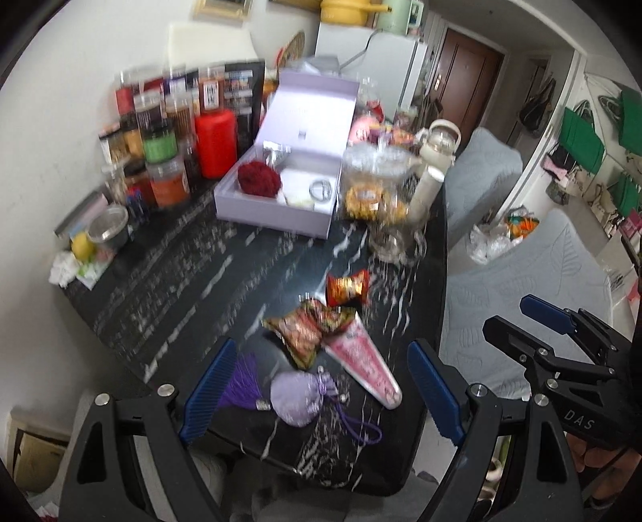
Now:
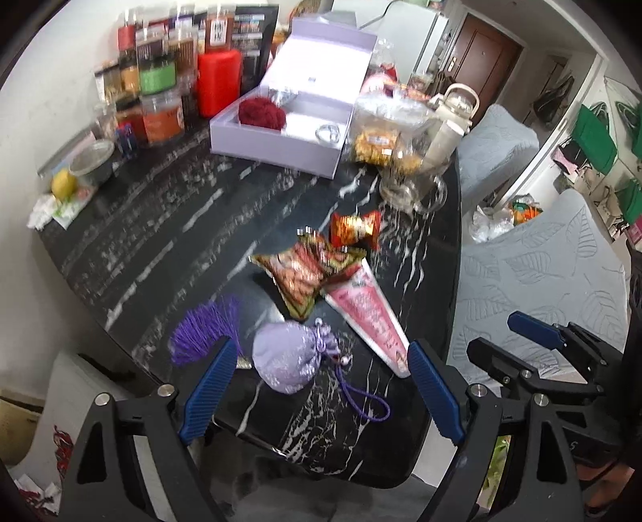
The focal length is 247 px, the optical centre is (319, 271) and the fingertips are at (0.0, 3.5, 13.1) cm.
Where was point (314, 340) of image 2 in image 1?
[317, 385]
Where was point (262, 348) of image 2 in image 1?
[277, 393]
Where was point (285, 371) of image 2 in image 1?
[296, 410]
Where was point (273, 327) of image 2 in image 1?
[285, 375]
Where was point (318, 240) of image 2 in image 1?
[316, 305]
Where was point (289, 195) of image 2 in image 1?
[289, 259]
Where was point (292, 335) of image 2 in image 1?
[299, 382]
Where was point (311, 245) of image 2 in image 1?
[310, 310]
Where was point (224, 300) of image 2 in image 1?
[244, 355]
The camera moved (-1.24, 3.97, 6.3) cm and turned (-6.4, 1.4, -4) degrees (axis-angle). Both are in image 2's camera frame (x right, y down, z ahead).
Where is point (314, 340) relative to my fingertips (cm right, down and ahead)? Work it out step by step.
Match in image 1: (317, 385)
Lens distortion: too large to triangulate
Estimated depth ≈ 21.3 cm
Right of the camera ≈ -0.5 cm
Down from the camera ≈ 6.1 cm
Offset = (right, down, depth) - fingertips = (-0.5, 6.1, 21.3) - (0.0, 3.5, 13.1) = (-0.5, 2.6, 8.2) cm
Between the fingers? no
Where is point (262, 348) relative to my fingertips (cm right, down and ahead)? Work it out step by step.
Match in image 1: (277, 393)
Lens distortion: too large to triangulate
Estimated depth ≈ 20.3 cm
Right of the camera ≈ -5.0 cm
Down from the camera ≈ 6.7 cm
Offset = (right, down, depth) - fingertips = (-5.0, 6.7, 20.3) - (0.0, 3.5, 13.1) = (-5.0, 3.2, 7.2) cm
Between the fingers? no
